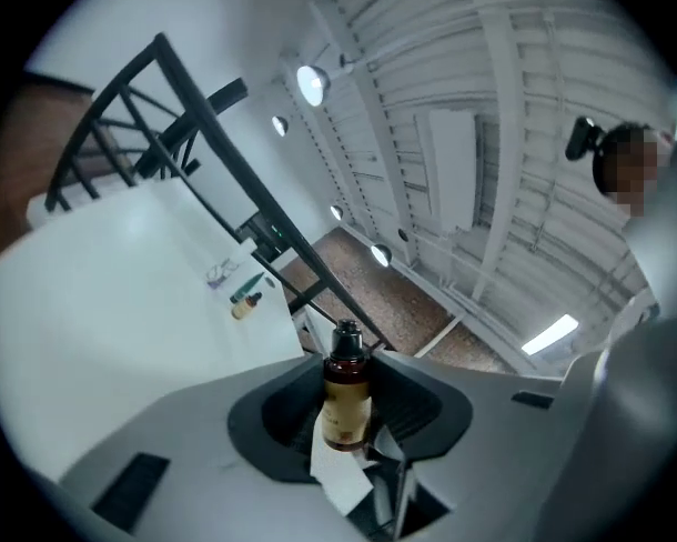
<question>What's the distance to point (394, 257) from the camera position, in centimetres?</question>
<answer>approximately 482.0 centimetres</answer>
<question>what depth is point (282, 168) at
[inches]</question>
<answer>approximately 185.3 inches</answer>
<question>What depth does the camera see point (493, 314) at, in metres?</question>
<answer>approximately 2.652 metres</answer>
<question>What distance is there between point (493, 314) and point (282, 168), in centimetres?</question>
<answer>approximately 684.2 centimetres</answer>
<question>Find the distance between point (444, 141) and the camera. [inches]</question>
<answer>approximately 50.5 inches</answer>
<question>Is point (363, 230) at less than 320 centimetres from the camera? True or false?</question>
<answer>false</answer>
